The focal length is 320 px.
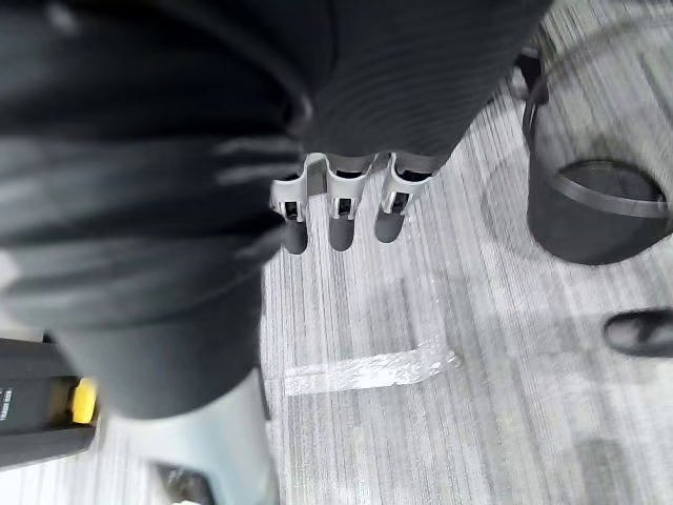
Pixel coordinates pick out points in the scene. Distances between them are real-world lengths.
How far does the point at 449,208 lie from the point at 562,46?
372 millimetres

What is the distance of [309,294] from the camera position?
0.695 m

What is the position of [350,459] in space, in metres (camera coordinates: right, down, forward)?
(0.042, 0.349, 0.570)

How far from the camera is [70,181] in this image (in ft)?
0.130

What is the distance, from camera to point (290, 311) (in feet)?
2.319

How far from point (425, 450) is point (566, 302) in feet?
1.059

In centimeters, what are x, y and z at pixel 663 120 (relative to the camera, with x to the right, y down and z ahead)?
(53.2, -22.9, 48.7)

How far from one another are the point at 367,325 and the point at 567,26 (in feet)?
2.250

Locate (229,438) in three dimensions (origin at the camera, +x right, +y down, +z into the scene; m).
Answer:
(-0.020, 0.036, 0.066)

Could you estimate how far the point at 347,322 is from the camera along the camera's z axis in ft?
2.088

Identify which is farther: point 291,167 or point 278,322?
point 278,322

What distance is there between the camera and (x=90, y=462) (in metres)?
0.909

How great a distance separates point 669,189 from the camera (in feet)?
1.517

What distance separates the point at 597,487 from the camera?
41.8 cm

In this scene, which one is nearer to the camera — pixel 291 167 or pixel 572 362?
pixel 291 167

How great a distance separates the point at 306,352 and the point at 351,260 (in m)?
0.215

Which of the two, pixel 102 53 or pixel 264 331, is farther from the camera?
pixel 264 331

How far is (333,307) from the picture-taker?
65.7 centimetres

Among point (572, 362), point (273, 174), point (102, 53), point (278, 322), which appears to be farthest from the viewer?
point (278, 322)

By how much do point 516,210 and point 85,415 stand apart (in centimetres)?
117.7

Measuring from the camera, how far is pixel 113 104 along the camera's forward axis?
0.039m

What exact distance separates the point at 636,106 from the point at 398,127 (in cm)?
70.2

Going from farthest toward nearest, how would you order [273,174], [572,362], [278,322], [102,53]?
1. [278,322]
2. [572,362]
3. [273,174]
4. [102,53]
